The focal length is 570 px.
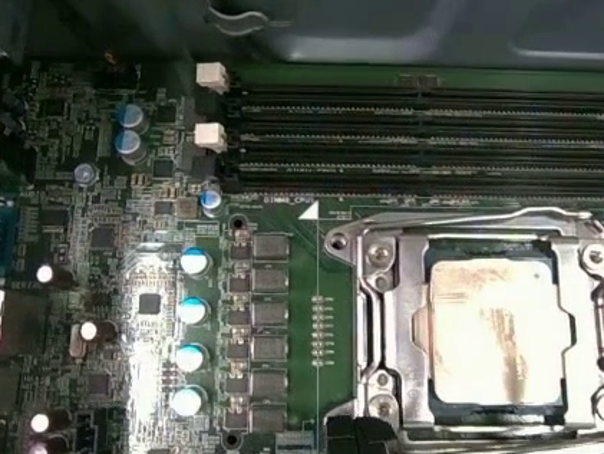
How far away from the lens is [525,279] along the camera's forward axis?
0.573ft

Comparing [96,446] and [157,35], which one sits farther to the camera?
[157,35]

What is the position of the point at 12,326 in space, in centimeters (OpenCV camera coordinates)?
(-7.8, 2.7, 15.5)

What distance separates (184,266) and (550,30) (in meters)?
0.137

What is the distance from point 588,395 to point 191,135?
0.490 feet

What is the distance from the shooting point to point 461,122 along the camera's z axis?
0.191 m

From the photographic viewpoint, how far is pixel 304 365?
175mm

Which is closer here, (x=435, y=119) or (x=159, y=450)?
(x=159, y=450)

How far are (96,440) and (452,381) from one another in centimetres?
10.3

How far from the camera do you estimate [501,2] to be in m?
0.164

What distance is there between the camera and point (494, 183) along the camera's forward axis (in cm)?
18.7

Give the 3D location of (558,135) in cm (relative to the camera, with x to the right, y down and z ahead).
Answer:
(8.7, -3.1, 18.9)

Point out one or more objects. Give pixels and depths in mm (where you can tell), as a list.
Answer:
- thin wire lever (481, 220)
- small capacitors (194, 306): 170 mm
- motherboard (151, 306): 178 mm
- cpu cover (388, 321): 173 mm

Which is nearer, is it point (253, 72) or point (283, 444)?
point (283, 444)

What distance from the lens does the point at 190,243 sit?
0.183m

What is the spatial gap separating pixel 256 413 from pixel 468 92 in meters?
0.125

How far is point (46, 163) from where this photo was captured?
0.615 feet

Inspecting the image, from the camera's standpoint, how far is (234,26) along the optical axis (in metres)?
0.178
